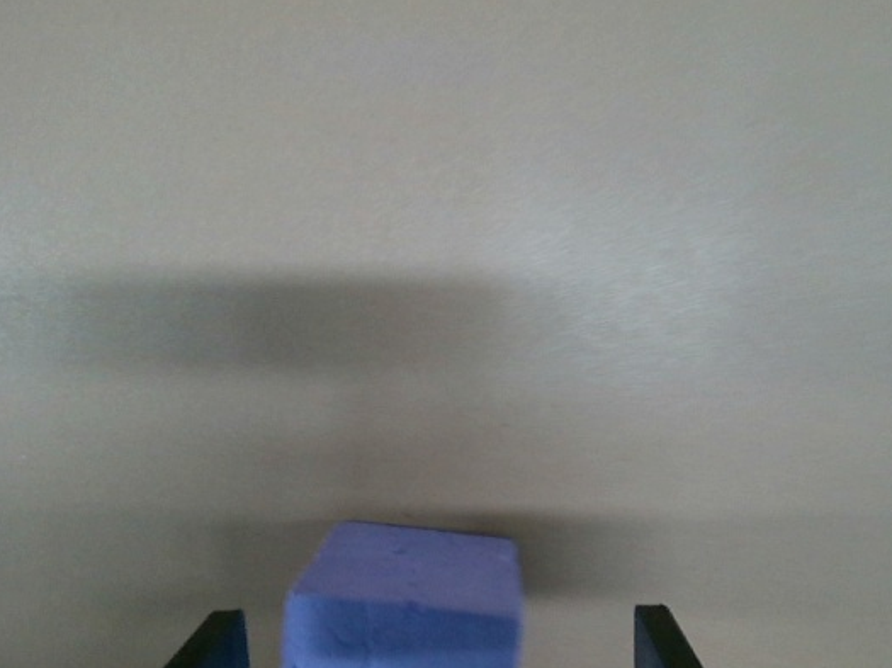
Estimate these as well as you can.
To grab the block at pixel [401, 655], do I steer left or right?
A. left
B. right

A.

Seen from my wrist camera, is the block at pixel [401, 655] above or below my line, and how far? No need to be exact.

1 centimeter down

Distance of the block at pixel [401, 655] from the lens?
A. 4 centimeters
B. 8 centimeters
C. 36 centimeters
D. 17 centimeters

D.

